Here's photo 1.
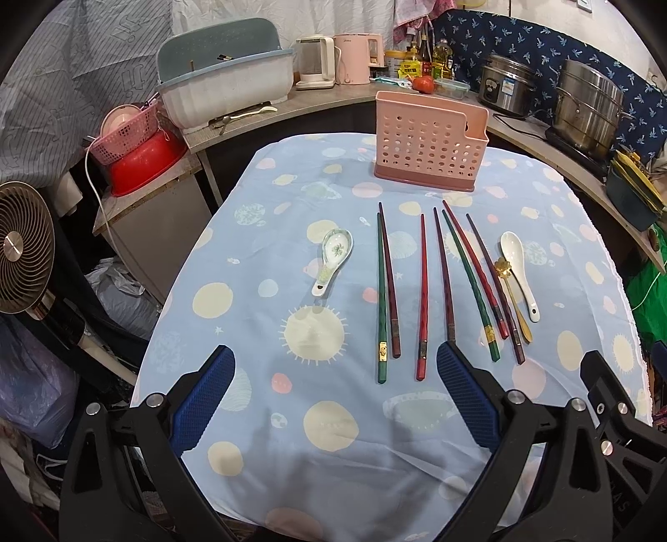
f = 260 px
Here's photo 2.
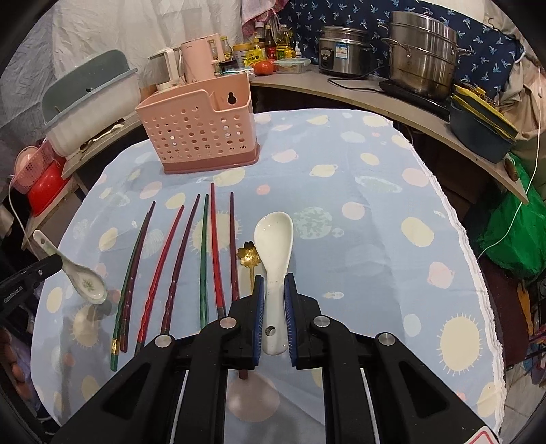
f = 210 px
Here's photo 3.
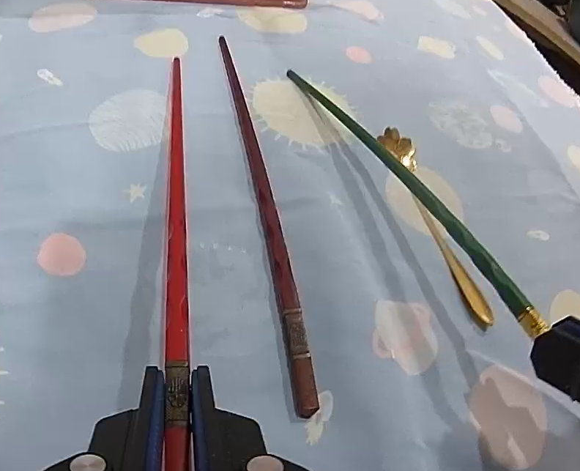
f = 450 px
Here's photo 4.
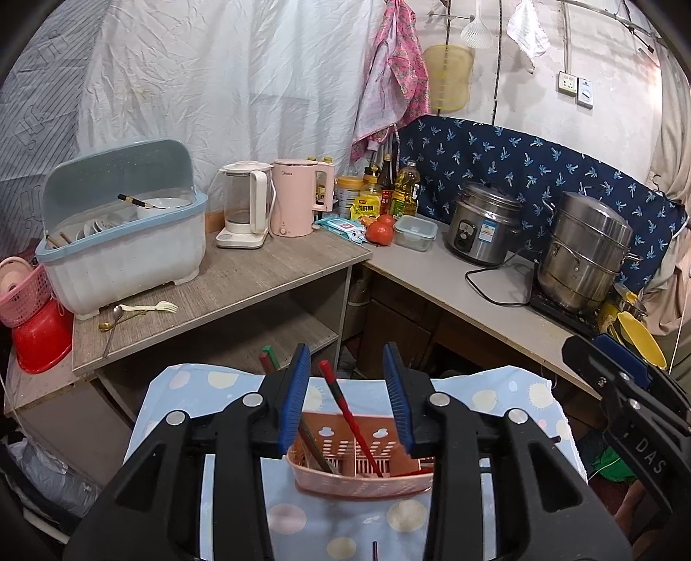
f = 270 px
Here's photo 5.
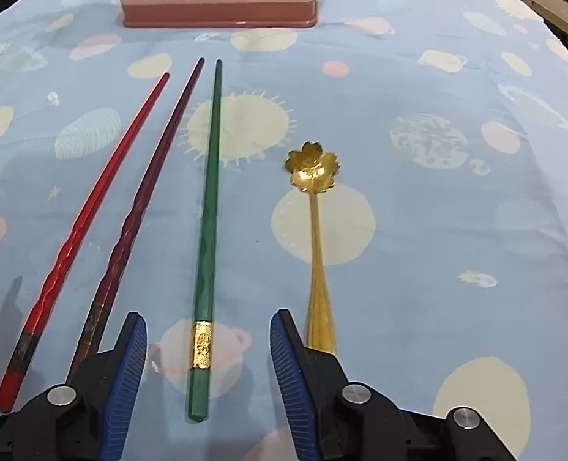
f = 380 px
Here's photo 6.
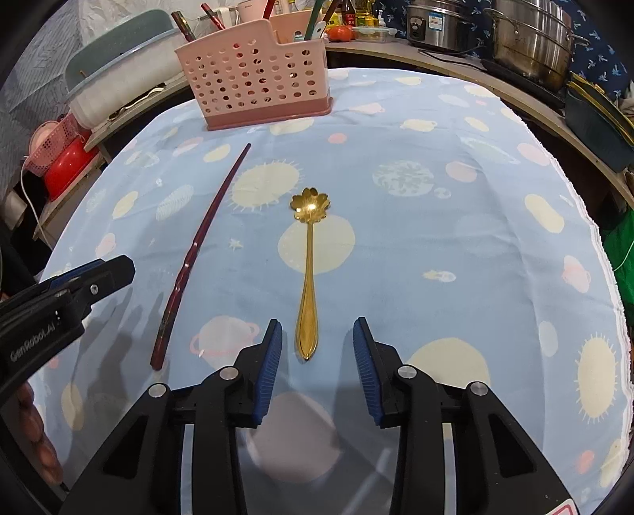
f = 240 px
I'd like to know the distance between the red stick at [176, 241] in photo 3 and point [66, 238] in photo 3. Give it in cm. 4.7 centimetres
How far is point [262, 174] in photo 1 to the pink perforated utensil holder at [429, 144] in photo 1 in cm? 30.9 centimetres
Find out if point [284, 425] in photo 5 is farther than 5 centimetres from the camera yes
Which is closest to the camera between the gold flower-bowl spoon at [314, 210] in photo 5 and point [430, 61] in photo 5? the gold flower-bowl spoon at [314, 210] in photo 5
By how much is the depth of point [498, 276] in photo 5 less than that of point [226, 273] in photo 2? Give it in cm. 5.7 centimetres
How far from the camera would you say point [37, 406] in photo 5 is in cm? 6.3 centimetres
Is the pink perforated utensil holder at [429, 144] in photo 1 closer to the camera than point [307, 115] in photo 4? yes
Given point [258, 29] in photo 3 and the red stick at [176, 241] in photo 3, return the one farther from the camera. point [258, 29] in photo 3
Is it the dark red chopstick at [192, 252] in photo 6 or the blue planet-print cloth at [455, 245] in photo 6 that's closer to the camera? the blue planet-print cloth
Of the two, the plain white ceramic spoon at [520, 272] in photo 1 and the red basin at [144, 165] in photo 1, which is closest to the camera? the plain white ceramic spoon
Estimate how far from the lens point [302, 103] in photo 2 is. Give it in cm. 71.9 centimetres
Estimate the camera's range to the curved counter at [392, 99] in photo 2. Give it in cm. 54.2 centimetres
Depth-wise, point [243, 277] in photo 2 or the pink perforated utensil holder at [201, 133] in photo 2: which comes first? point [243, 277] in photo 2
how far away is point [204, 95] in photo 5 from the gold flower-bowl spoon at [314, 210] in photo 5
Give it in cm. 11.6 centimetres
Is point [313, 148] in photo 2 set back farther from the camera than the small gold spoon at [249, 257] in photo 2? yes
